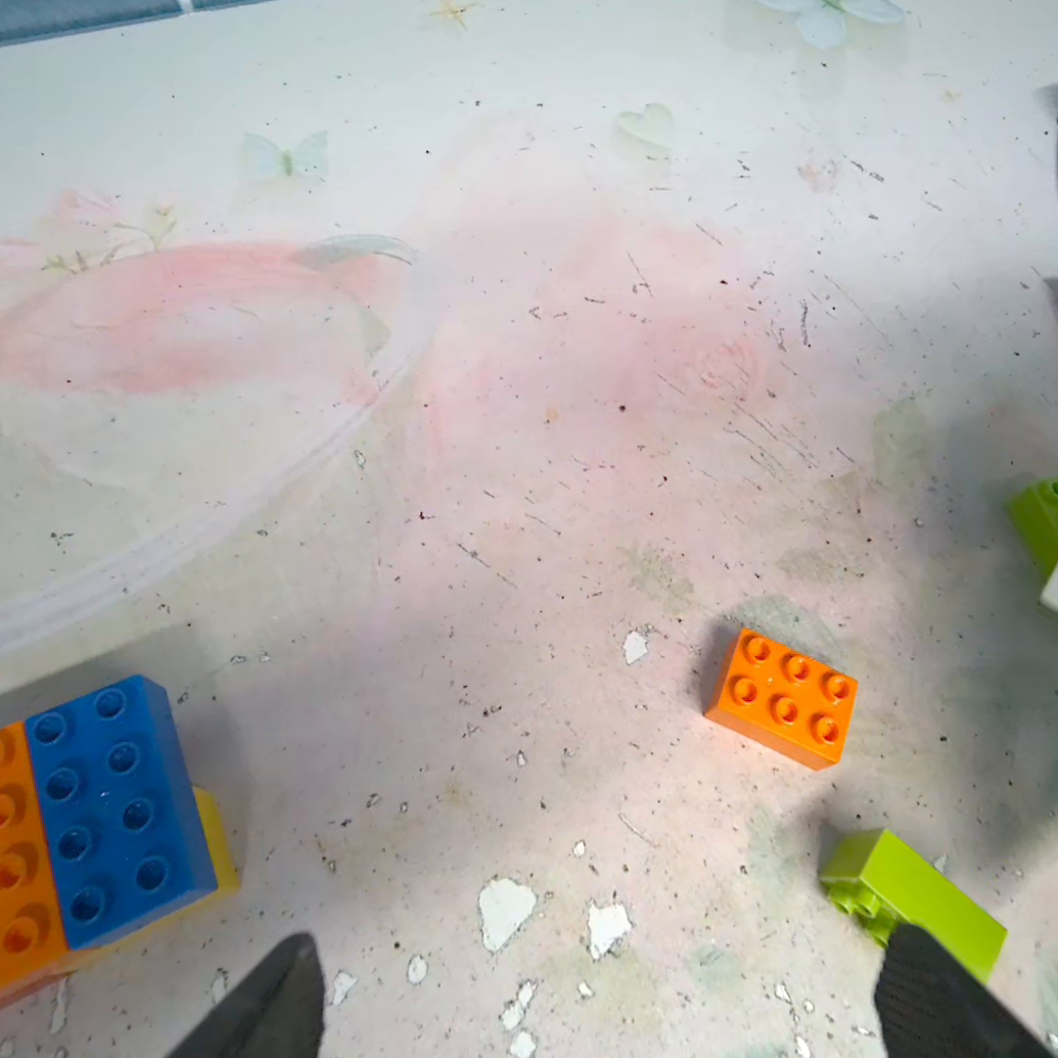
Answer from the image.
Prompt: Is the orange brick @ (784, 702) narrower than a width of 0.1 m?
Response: yes

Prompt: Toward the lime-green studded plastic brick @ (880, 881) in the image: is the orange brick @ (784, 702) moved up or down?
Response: down

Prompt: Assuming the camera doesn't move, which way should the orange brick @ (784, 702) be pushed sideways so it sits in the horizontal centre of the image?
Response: left

